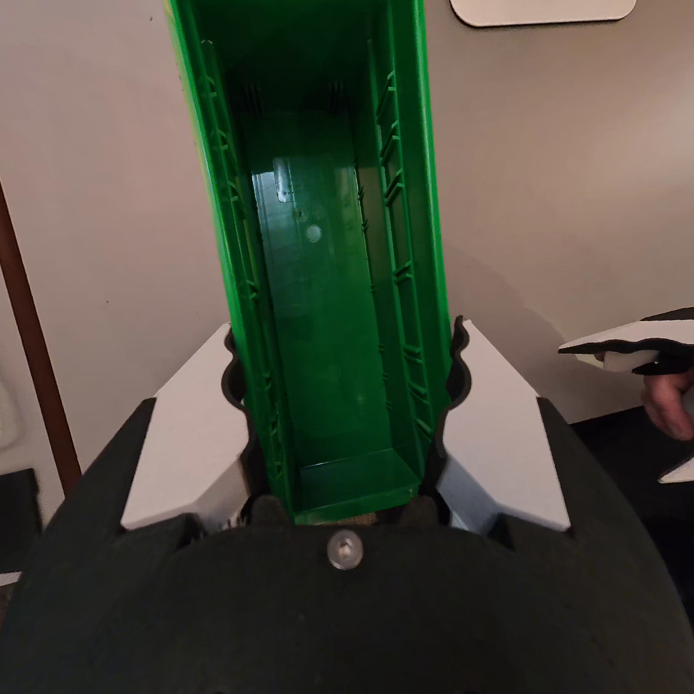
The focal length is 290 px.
**Question:** The surface at <470, 98> to the surface at <399, 221>, how far (centimeters)? Return JSON.
**Answer:** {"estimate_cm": 26.4}

**Question:** Say the depth of the surface at <144, 153>. (Unit: centimeters) Return JSON.
**Answer:** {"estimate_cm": 27.2}

**Question:** what is distance of the surface at <281, 14> to the camera
(Unit: centimeters) Return JSON.
**Answer:** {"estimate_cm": 15.0}

**Question:** What is the distance between the camera and the surface at <399, 221> (centimeters)? Return JSON.
**Answer:** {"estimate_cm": 16.9}

**Question:** Give me the range from the camera to the surface at <470, 98>. (Unit: centimeters) Return JSON.
**Answer:** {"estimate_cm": 31.4}

**Question:** Estimate how far the surface at <321, 359> lies from the surface at <313, 134> in the physical scene. (Unit: centimeters) Return JSON.
**Answer:** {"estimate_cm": 16.2}

